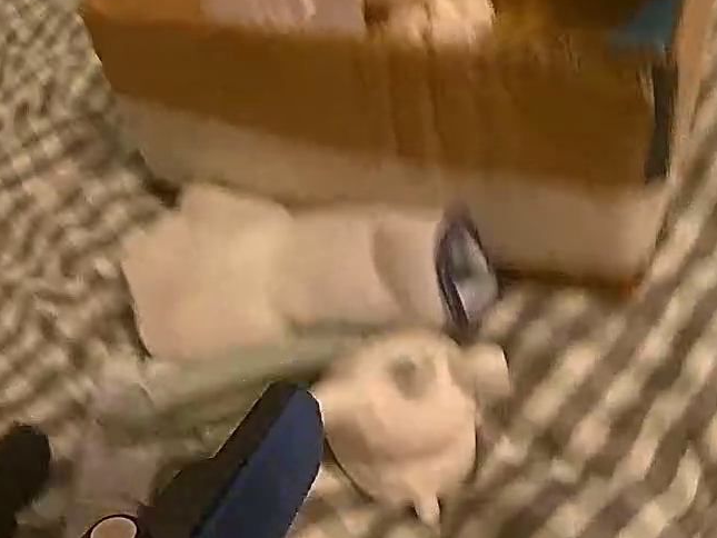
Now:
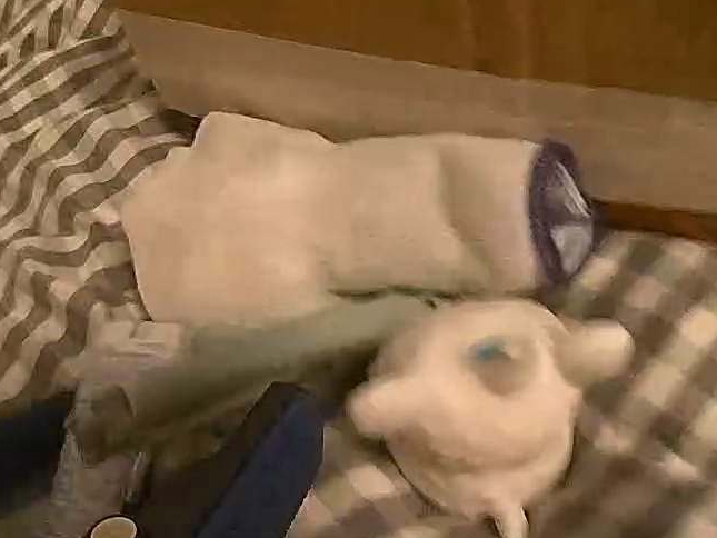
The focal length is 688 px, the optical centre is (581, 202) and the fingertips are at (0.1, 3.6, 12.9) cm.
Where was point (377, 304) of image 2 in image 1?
[324, 337]
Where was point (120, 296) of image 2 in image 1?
[115, 333]
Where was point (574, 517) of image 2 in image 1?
[476, 505]
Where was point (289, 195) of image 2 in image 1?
[257, 254]
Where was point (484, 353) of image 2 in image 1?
[399, 367]
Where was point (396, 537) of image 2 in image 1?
[338, 518]
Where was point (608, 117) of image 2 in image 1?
[497, 195]
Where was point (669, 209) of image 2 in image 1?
[557, 267]
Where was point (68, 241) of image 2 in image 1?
[70, 286]
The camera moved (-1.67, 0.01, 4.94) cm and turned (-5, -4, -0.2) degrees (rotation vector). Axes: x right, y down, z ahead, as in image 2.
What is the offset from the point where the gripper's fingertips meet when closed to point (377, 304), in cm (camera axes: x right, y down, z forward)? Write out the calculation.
Match in image 1: (324, 337)
Lens distortion: too large to triangulate
Depth ≈ 15.5 cm
Right of the camera ≈ -4.8 cm
Down from the camera ≈ 2.4 cm
From the fingertips = (right, down, depth) - fingertips = (-4.8, 2.4, 15.5) - (0.1, 3.6, 12.9) = (-4.9, -1.2, 2.6) cm
Would closing now pinch that exact spot? no
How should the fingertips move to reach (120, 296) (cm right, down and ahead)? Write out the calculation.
Match in image 1: (115, 333)
Lens distortion: too large to triangulate
Depth ≈ 17.0 cm
Right of the camera ≈ -13.8 cm
Down from the camera ≈ 2.8 cm
From the fingertips = (right, down, depth) - fingertips = (-13.8, 2.8, 17.0) - (0.1, 3.6, 12.9) = (-13.9, -0.8, 4.1) cm
Would closing now pinch that exact spot? no
